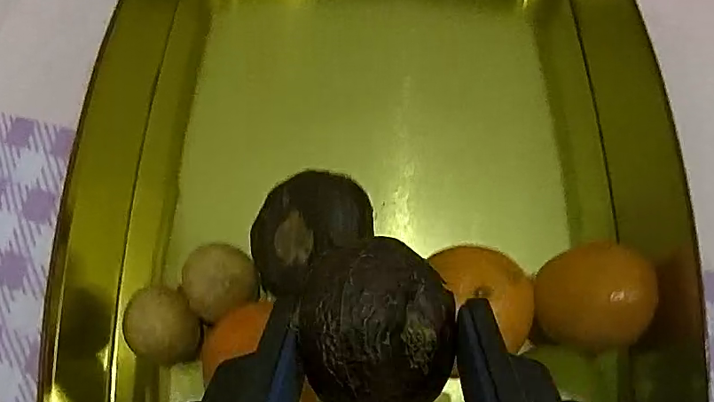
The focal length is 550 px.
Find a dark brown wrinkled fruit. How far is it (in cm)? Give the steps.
Pixel: (374, 309)
Endpoints: (299, 329), (455, 329)
Span in pixels = 455 − 299 = 156 px
Real span ≈ 3.1 cm
Distance from the camera = focal length × real span / span in pixels = 550 × 3.1 / 156 = 10.9 cm
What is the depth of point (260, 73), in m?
0.205
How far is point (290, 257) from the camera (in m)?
0.154
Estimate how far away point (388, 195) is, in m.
0.189
